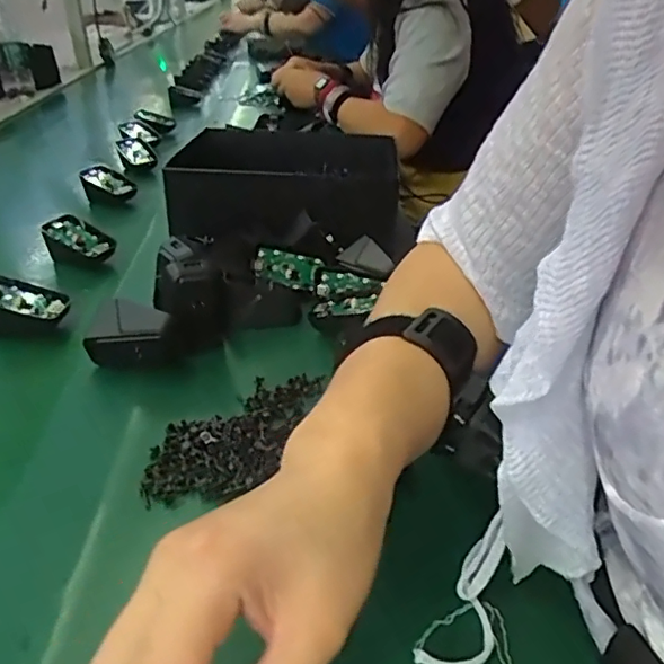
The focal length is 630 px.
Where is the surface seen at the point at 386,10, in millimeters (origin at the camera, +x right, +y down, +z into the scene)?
(88, -523, 1022)

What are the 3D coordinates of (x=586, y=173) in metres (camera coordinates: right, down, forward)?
(0.092, -0.058, 0.228)

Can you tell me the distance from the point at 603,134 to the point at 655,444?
0.356 feet

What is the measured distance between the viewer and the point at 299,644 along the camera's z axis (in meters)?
0.197

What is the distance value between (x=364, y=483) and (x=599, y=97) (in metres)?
0.164

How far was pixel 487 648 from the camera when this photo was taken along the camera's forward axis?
10.90 inches

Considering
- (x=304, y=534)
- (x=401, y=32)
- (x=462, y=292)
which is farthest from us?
(x=401, y=32)

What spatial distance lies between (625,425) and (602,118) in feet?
0.356

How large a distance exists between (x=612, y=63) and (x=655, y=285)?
3.26 inches

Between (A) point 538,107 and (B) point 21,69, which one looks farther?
(B) point 21,69

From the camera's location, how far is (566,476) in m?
0.270

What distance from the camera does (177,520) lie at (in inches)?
13.54

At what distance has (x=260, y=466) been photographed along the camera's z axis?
362 mm

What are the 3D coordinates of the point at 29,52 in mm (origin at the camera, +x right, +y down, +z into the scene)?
(-614, -568, 1270)

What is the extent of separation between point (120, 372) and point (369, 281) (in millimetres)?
209

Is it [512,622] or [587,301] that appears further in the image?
[512,622]

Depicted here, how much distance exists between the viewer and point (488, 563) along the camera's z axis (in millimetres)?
299

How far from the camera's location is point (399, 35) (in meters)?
0.991

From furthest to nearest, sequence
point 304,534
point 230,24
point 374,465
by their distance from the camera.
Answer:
1. point 230,24
2. point 374,465
3. point 304,534

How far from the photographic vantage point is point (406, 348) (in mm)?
297

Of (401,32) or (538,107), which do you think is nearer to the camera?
(538,107)

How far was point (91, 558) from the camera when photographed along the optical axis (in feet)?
1.039

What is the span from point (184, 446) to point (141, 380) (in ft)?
0.291
